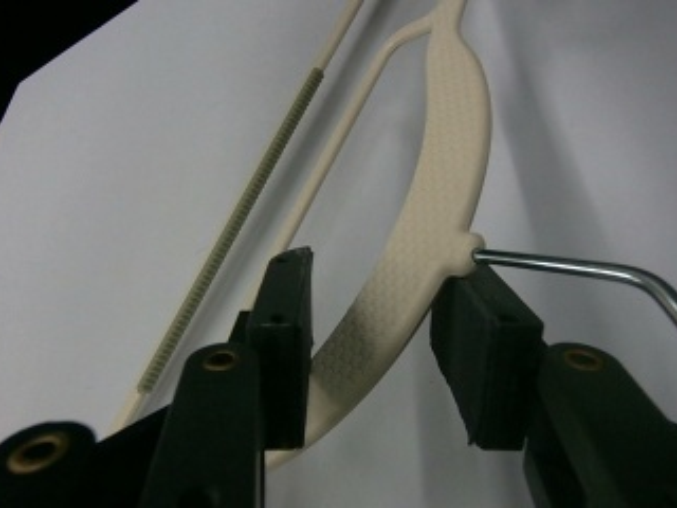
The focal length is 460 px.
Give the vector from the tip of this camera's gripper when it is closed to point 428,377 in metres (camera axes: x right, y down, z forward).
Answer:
(0.018, 0.030, 0.024)

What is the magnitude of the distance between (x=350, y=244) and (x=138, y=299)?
0.115m

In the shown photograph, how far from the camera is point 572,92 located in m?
0.155

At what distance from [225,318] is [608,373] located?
0.492ft

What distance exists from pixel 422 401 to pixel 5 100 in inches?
50.97

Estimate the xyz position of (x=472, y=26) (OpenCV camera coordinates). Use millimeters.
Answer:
(56, -96, 192)

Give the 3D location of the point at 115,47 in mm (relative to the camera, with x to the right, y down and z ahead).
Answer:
(-187, -173, 382)

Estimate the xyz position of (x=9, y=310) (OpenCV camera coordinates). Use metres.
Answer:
(-0.204, 0.035, 0.282)

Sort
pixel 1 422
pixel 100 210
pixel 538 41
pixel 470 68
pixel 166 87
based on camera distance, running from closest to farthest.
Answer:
1. pixel 470 68
2. pixel 538 41
3. pixel 1 422
4. pixel 100 210
5. pixel 166 87

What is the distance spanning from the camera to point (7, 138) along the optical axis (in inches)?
16.39

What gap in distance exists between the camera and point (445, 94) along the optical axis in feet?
0.332

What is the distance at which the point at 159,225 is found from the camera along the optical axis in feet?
0.790

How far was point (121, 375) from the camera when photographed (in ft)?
0.672

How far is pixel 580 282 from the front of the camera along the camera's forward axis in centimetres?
12.8

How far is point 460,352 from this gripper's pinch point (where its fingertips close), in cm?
3.4

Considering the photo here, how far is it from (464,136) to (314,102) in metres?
0.141

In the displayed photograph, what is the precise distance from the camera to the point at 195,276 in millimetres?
209

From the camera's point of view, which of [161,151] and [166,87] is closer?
[161,151]

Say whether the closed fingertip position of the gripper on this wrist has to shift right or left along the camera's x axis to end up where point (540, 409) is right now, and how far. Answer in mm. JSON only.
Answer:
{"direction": "right", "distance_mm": 22}

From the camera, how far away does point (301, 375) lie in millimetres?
76

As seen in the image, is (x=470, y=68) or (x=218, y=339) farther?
(x=218, y=339)

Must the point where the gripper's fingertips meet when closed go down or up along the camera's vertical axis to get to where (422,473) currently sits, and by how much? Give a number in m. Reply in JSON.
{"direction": "down", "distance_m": 0.053}

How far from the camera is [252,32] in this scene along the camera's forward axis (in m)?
0.280

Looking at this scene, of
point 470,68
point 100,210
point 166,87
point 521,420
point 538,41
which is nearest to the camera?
point 521,420

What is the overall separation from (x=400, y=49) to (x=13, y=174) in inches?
13.30

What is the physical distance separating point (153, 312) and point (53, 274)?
0.106 metres
